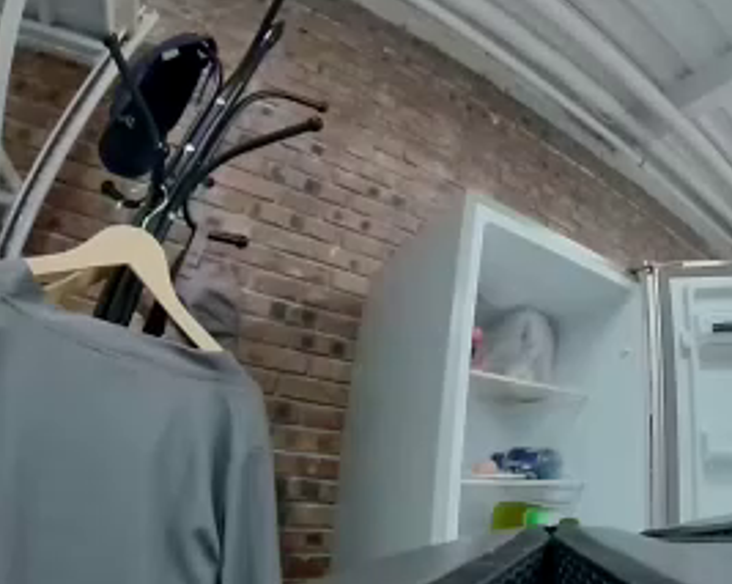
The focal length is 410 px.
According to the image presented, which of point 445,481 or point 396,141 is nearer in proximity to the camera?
point 445,481

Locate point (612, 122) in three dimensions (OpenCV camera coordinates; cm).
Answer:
(105.5, -82.4, 159.5)

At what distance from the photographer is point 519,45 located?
1.36 m

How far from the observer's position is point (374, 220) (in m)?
1.23

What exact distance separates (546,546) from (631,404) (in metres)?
0.79

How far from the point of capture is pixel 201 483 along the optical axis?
50.1 centimetres

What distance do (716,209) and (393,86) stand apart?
203.4 cm

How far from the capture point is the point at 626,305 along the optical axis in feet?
2.53

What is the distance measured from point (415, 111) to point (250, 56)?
0.85m

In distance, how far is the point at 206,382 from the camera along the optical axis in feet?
1.82

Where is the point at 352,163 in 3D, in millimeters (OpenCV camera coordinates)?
(-52, -377, 1262)

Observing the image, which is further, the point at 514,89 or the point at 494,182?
the point at 514,89

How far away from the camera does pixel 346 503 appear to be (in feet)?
2.75

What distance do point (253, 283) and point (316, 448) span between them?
1.374 feet

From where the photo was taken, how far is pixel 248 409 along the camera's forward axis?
57.4 cm

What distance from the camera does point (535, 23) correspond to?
1.43m

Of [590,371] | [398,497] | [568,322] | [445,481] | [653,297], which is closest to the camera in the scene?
[445,481]

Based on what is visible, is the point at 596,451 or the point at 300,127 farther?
the point at 596,451

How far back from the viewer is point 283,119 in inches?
48.24

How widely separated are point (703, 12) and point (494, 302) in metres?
1.69

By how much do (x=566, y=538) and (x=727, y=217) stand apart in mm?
2820

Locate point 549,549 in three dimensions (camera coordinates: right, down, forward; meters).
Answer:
(0.042, 0.068, 0.088)

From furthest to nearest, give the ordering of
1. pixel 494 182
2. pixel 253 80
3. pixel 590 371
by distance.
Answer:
1. pixel 494 182
2. pixel 253 80
3. pixel 590 371
